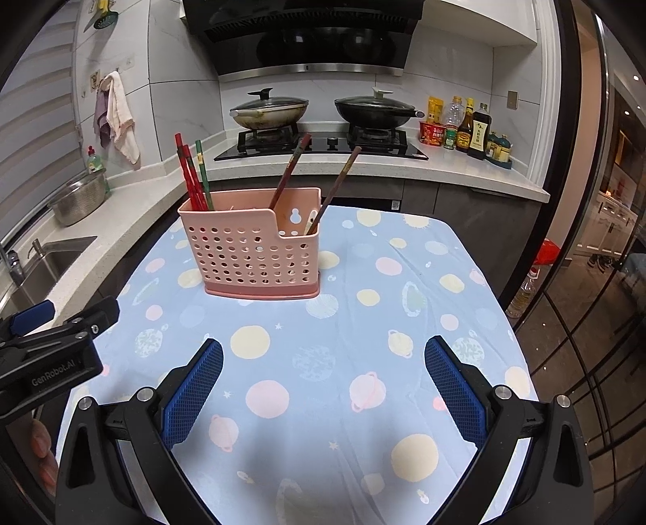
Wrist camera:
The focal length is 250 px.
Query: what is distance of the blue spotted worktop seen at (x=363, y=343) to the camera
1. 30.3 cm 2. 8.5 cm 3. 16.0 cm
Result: 1
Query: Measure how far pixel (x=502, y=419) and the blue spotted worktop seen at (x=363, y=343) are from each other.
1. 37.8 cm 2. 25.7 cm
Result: 2
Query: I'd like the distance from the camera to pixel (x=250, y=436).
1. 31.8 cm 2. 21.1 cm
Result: 2
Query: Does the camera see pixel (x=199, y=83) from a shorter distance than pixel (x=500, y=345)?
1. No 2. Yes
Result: 1
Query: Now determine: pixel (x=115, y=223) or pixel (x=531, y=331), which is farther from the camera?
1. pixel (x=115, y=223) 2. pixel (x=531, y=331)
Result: 2
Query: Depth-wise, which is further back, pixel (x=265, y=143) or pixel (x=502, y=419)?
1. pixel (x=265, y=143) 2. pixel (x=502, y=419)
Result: 1
